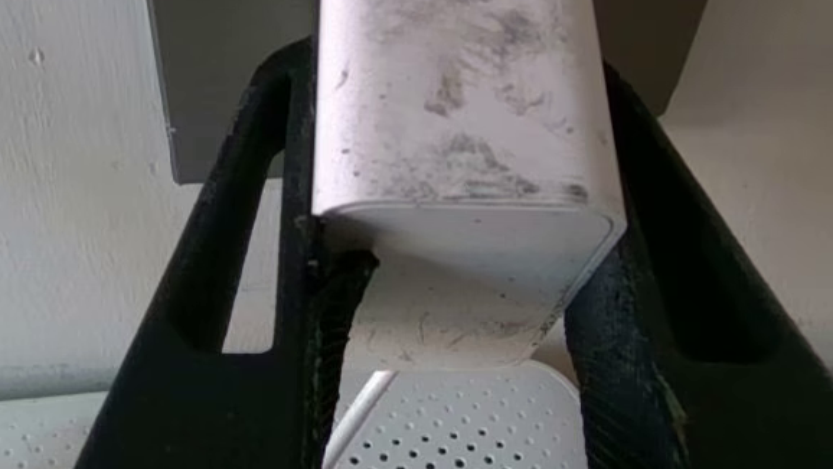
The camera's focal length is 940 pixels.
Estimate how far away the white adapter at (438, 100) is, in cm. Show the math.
True size ≈ 3.0 cm
Endpoints: (316, 119), (602, 76)
Size in pixels = √((602 − 316)² + (119 − 76)²) = 289 px
Distance from the camera = focal length × true size / size in pixels = 940 × 3.0 / 289 = 9.8 cm
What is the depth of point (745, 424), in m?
0.073
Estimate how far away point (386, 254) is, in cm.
9.8
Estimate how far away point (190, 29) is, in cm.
14.4
